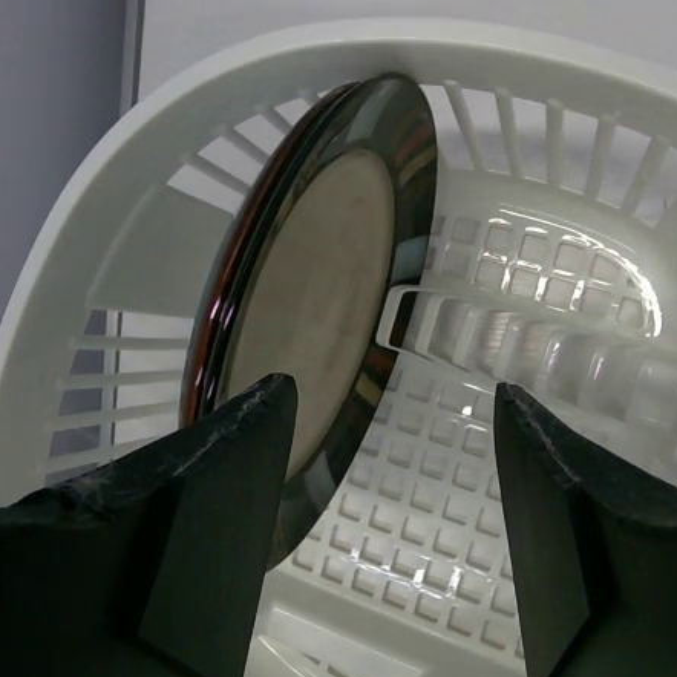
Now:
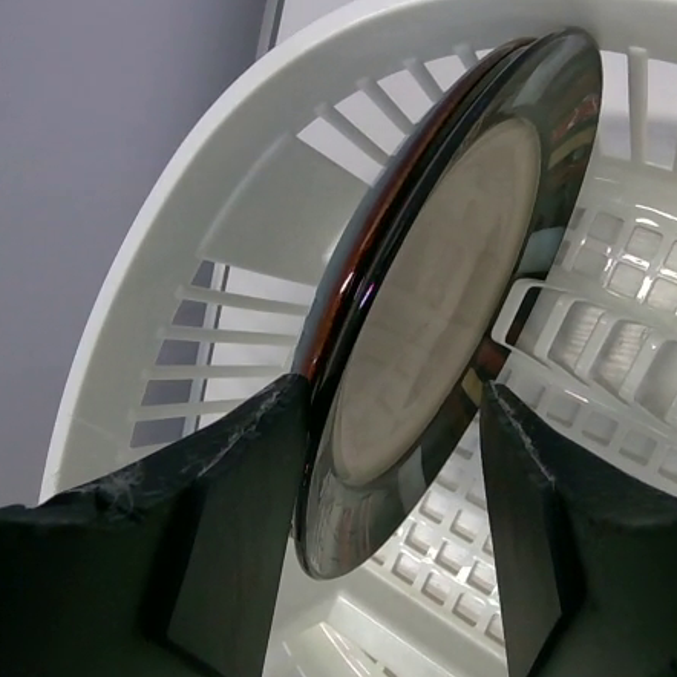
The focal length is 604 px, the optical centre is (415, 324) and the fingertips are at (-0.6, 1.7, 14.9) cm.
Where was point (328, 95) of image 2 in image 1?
[191, 144]
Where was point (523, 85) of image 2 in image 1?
[350, 126]
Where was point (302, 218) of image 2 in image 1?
[182, 257]
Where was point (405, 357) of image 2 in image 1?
[301, 371]
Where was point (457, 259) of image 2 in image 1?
[334, 277]
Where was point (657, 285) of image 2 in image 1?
[516, 275]
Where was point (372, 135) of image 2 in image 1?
[237, 173]
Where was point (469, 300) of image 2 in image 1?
[351, 312]
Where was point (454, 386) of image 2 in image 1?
[349, 391]
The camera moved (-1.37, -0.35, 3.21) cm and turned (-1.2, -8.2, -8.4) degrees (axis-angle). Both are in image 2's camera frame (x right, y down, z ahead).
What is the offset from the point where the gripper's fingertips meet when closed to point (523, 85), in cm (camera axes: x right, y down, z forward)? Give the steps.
Same point in image 1: (350, 126)
Lens distortion: small
Corrected for the turn = (350, 126) rotated by (1.2, 8.2, 8.4) degrees = (467, 111)
Disparity in x = 467 − 523 = -56 px
Pixels from centre = 467 − 415 = 52 px
Depth = (focal length × move right − pixels from centre × move ahead) / disparity = (604 × (-1.37) − 52 × 3.21) / (-56) = (-827.48 − 166.92) / (-56) = -994.4 / (-56) = 17.8 cm
Right of the camera = (x − centre x) × depth / focal length = (523 − 415) × 17.8 / 604 = 3.2 cm
Down from the camera = (y − centre y) × depth / focal length = (85 − 324) × 17.8 / 604 = -7.0 cm
Offset = (right, down, depth) − fingertips = (3.2, -7.0, 17.8) − (-0.6, 1.7, 14.9) = (3.8, -8.7, 2.9) cm
Between the fingers? no
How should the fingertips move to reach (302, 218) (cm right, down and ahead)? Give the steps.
Same point in image 1: (182, 257)
Lens distortion: small, but the point shifts too little to triangulate reliably
Estimated depth ≈ 31.3 cm
Right of the camera = (x − centre x) × depth / focal length = (302 − 415) × 31.3 / 604 = -5.9 cm
Down from the camera = (y − centre y) × depth / focal length = (218 − 324) × 31.3 / 604 = -5.5 cm
Offset = (right, down, depth) − fingertips = (-5.9, -5.5, 31.3) − (-0.6, 1.7, 14.9) = (-5.3, -7.2, 16.4) cm
Between the fingers? no
